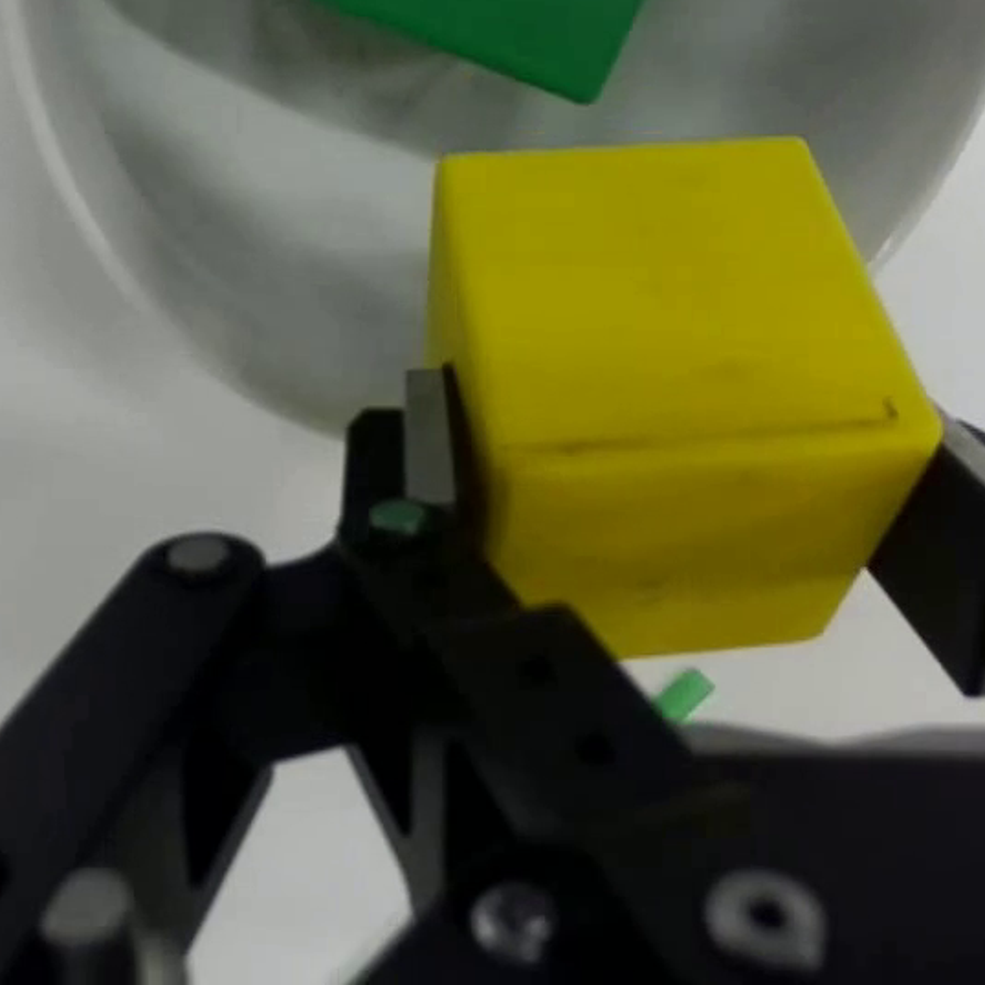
- Give the pixel coordinates of the yellow block. If something is missing from the image, reply 'unknown'.
= 685,387
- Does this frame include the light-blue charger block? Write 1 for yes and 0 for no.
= 0
